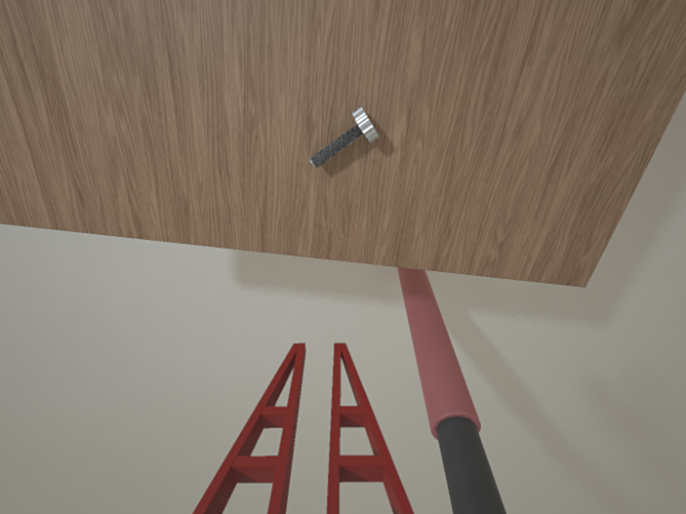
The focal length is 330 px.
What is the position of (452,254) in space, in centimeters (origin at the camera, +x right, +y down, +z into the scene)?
(15.4, -0.4, 46.2)

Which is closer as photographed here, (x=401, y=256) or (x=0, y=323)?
(x=401, y=256)

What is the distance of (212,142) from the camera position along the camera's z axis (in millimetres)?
409

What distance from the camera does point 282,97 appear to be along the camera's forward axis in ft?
1.251

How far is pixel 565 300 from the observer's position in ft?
4.092

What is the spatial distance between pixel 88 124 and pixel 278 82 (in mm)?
243

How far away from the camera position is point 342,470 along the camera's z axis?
0.077 m

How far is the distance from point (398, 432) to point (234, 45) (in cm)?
172.8

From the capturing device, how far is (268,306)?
1325mm

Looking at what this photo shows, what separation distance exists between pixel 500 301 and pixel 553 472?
1.171 meters

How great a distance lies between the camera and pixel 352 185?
424 mm

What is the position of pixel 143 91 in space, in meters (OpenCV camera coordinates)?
(-0.231, -0.193, 0.386)

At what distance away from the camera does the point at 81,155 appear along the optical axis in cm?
42.4

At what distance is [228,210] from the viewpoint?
448 mm

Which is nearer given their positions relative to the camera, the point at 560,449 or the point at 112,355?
the point at 112,355

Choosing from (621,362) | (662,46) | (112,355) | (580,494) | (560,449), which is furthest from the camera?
(580,494)

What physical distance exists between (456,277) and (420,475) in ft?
4.065
